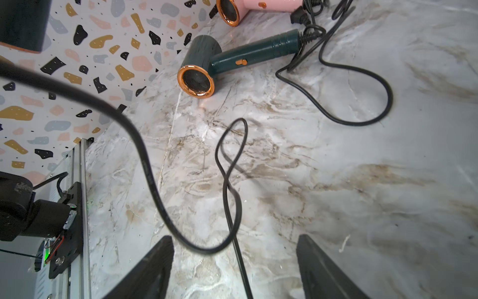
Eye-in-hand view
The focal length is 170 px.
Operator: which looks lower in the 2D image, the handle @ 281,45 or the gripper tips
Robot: the gripper tips
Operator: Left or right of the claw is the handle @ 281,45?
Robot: right
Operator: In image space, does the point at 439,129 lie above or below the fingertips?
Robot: above
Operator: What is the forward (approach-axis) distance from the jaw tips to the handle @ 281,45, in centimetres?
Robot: 26.2cm
